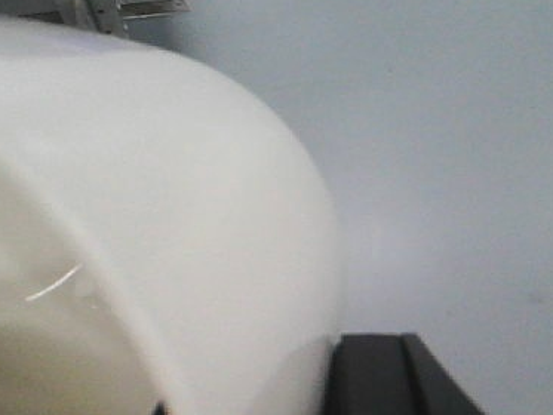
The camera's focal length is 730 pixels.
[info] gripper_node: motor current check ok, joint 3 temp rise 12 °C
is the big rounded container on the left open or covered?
it's open
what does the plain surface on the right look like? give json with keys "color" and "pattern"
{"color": "pale blue-grey", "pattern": "plain"}
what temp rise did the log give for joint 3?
12 °c
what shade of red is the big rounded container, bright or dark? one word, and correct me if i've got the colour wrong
white
How far is it from the white bin at 51,200 over to the surface at 240,160?
40 millimetres
